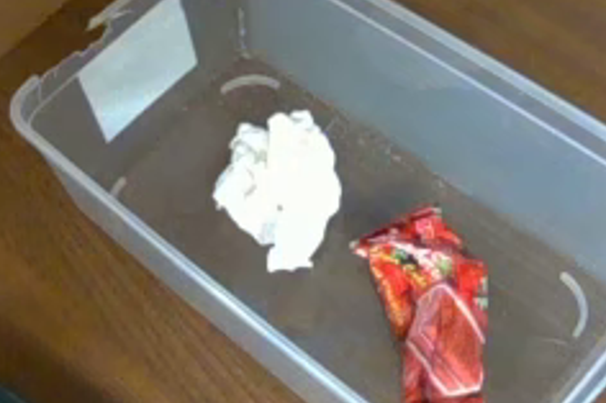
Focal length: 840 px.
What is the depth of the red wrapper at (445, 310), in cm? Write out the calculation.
Actual span ≈ 5.2 cm
Endpoints: (390, 329), (485, 297)
Span in pixels = √((485 − 390)² + (329 − 297)²) = 100 px
Distance from the camera = focal length × actual span / span in pixels = 840 × 5.2 / 100 = 43.7 cm
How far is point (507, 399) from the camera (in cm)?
44.2
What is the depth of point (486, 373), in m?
0.45
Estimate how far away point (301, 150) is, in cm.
48.4
